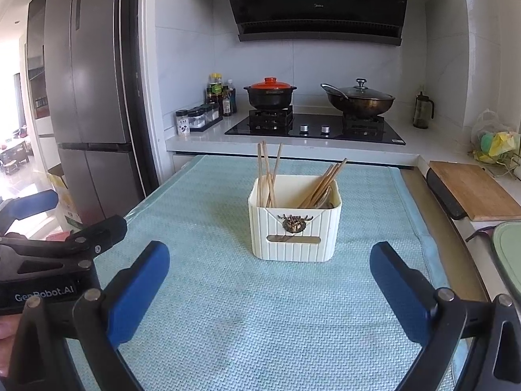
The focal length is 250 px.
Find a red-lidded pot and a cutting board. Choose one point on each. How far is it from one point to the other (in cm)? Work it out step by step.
Red-lidded pot: at (271, 92), depth ≈ 105.5 cm
Cutting board: at (475, 191), depth ≈ 47.4 cm
Gap in the image plane ≈ 67.5 cm
Depth gap = 105.5 - 47.4 = 58.1 cm
Total distance = √(gap in the image plane² + depth gap²) = √(67.5² + 58.1²) = 89.1 cm
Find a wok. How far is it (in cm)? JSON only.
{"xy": [360, 100], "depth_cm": 91.8}
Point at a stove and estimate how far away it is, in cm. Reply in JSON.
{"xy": [314, 129], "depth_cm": 104.4}
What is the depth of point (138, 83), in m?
0.839
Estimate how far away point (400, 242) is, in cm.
45.9
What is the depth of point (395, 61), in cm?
114.0
